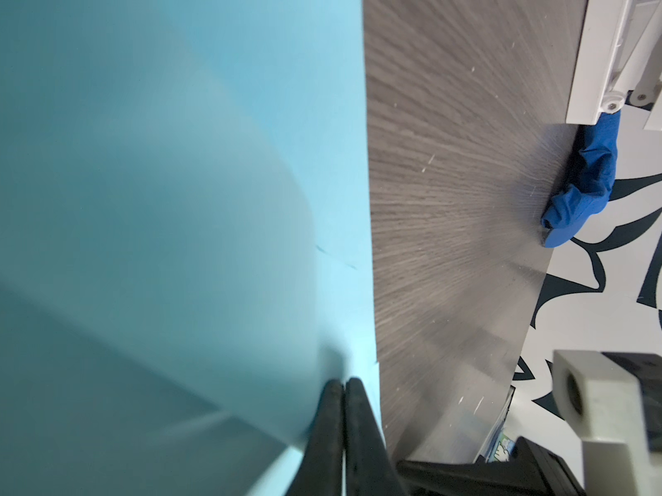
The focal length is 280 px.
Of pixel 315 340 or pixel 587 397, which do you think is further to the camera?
pixel 587 397

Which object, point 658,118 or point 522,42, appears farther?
point 658,118

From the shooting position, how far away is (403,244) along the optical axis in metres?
0.11

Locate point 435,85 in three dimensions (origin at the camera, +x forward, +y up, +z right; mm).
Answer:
(91, 52, 36)

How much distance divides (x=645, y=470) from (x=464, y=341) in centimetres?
10.5

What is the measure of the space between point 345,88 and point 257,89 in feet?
0.08

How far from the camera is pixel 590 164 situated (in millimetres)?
326

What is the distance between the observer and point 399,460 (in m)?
0.17

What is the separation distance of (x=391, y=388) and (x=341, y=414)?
0.213ft

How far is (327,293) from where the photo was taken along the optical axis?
81 millimetres

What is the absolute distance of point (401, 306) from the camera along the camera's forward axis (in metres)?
0.12

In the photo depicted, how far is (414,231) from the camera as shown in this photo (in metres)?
0.11

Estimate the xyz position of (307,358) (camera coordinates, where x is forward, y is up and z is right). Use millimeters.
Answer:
(83, -30, -7)

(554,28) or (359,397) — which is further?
(554,28)

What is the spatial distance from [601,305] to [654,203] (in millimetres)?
184

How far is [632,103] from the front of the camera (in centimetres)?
23.7

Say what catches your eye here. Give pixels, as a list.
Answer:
- plane [149,206]

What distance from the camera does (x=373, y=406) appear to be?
0.12 metres
